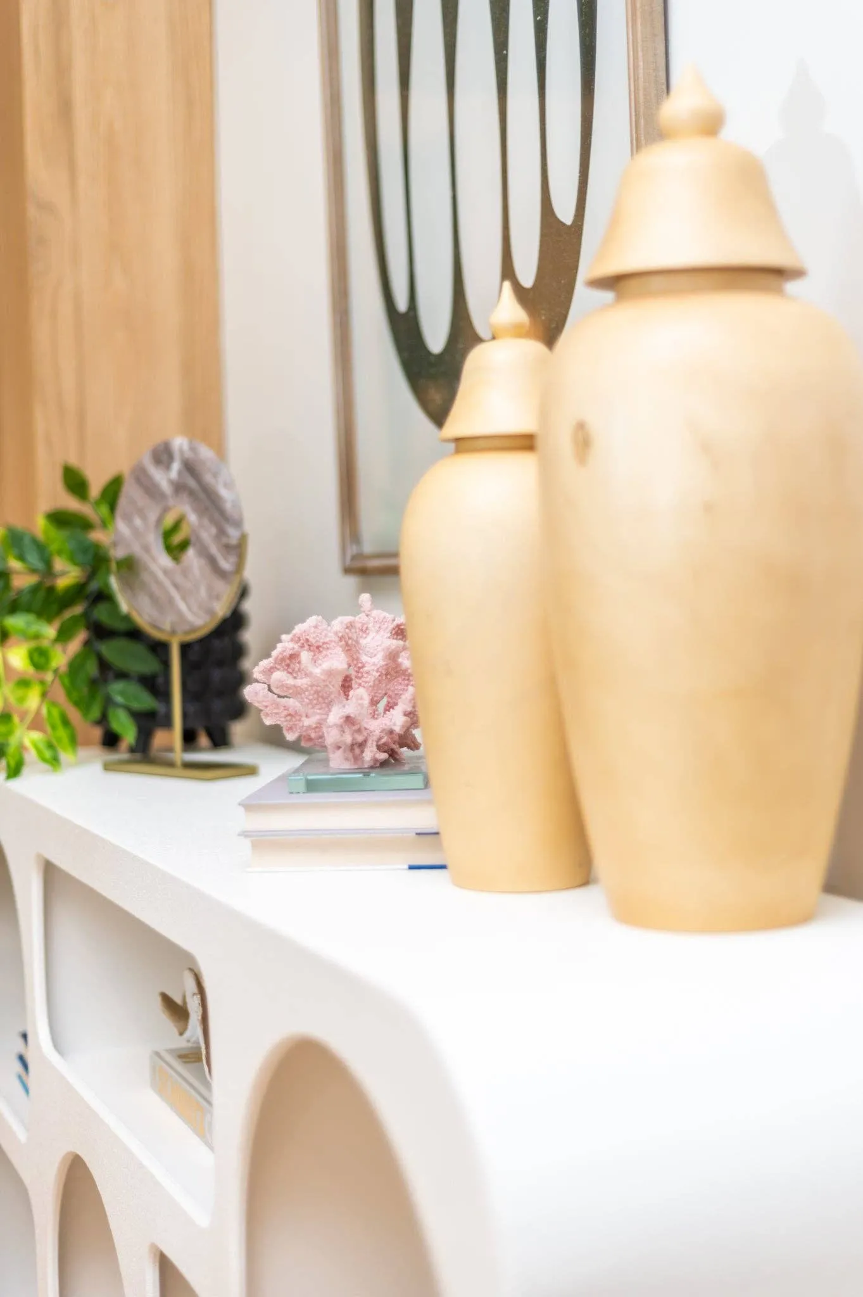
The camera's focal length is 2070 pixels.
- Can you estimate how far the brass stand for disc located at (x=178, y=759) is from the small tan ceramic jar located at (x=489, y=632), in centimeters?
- ~104.5 cm
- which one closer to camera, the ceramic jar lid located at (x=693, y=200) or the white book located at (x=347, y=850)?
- The ceramic jar lid
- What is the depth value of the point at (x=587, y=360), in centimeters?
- ~136.9 cm
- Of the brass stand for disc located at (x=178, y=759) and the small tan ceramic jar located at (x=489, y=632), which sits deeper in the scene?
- The brass stand for disc
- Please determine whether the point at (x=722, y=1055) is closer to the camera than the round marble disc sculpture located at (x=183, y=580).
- Yes
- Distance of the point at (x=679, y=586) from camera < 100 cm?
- No
